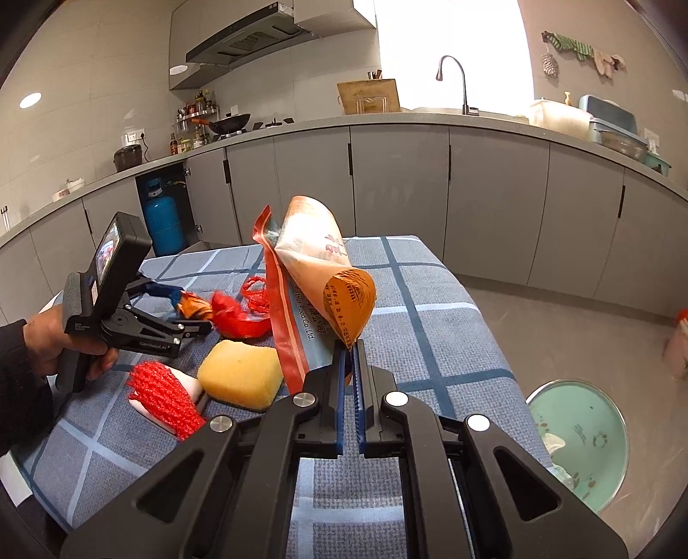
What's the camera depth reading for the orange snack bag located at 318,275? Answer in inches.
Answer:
4.2 inches
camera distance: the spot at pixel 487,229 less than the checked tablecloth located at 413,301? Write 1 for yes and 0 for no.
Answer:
0
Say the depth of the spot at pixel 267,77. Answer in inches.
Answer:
60.0 inches
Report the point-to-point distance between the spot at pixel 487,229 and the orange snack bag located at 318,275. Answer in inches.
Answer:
43.2 inches
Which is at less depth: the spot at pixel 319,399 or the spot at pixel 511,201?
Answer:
the spot at pixel 319,399
